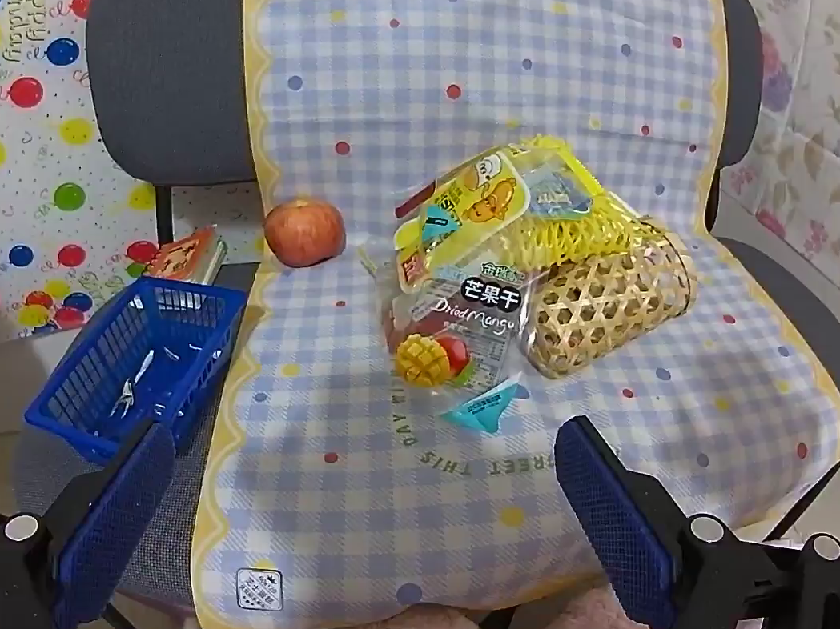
**If a grasp were aimed at the exact centre of this view, on which side of the blue basket at (x=182, y=322) would the gripper close, left or right?**
right

**Does the bamboo basket at (x=596, y=304) come before or after the image centre in a right-to-left scan?**
before

